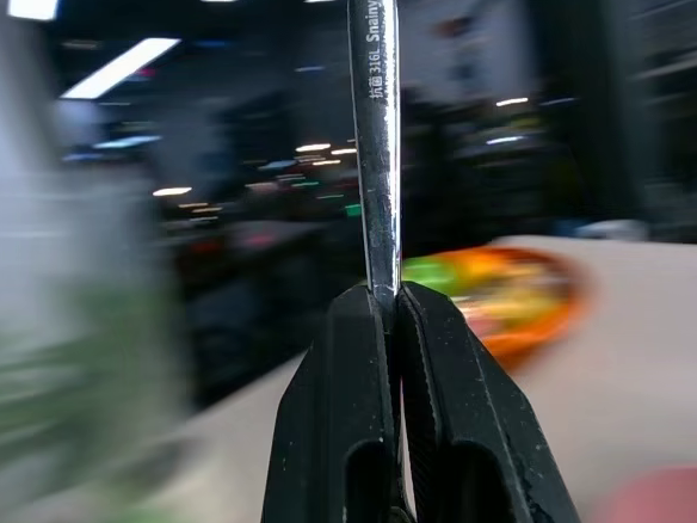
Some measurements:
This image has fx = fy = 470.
How far off is the spot at pixel [433, 319] from whoever took this picture? [metres] No need to be exact. 0.08m or so.
Report the depth value at the spoon at [375, 141]. [metres] No need to be exact. Maybe 0.10m.
From this vantage point, how far off is the spot at pixel [332, 393]? [metres] No need to be exact. The depth is 0.06m.
Between the spot at pixel [374, 26] and the spot at pixel [448, 362], which is further from where the shot was taken? the spot at pixel [374, 26]
